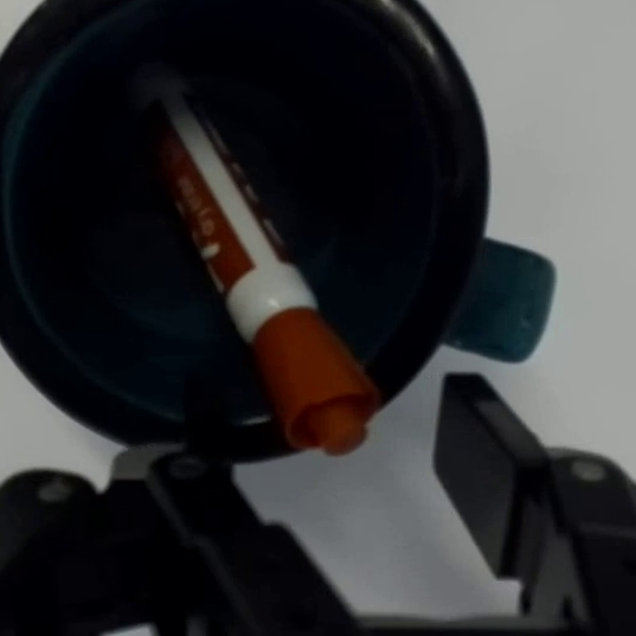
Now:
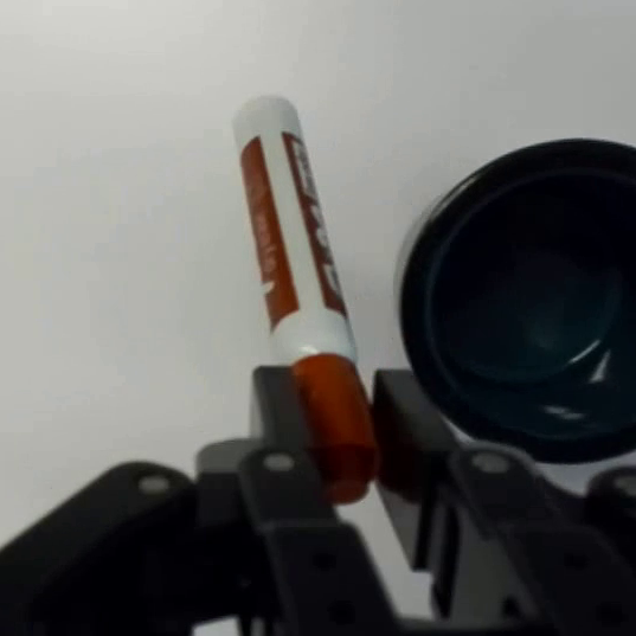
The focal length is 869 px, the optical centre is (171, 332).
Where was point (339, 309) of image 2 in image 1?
moved
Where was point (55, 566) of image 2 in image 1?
on the gripper
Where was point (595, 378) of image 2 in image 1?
hidden
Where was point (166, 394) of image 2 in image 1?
out of view
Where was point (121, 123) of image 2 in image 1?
out of view
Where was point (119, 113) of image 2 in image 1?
out of view
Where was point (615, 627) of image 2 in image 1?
on the gripper
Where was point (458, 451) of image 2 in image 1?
on the gripper
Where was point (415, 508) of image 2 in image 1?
on the gripper
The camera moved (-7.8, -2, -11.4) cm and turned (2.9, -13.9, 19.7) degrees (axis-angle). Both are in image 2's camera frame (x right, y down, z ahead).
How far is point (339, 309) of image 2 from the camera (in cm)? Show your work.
In image 1: it moved, so can't triangulate
Depth by eye: about 18.1 cm
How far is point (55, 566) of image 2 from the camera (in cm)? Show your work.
In image 1: it moves with the camera, so can't triangulate
Depth by eye: about 10.2 cm
